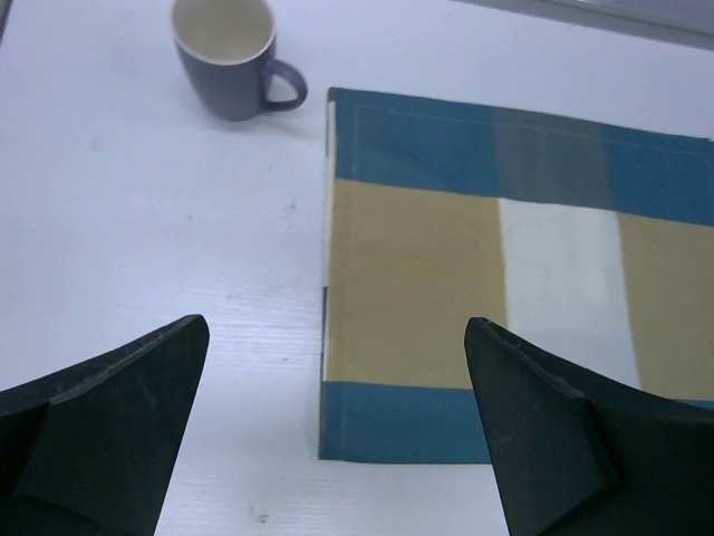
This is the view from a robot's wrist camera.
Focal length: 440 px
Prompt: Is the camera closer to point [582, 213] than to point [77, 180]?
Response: no

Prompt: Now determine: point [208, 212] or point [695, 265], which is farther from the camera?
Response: point [695, 265]

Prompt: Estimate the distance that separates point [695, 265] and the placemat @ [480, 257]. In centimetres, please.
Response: about 25.5 centimeters

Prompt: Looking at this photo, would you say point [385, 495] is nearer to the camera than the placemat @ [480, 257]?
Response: yes

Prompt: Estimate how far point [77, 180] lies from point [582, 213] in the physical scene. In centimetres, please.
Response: about 50.6 centimeters

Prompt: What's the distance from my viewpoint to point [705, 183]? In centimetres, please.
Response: about 50.5 centimeters

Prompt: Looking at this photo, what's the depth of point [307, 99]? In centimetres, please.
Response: about 44.9 centimeters

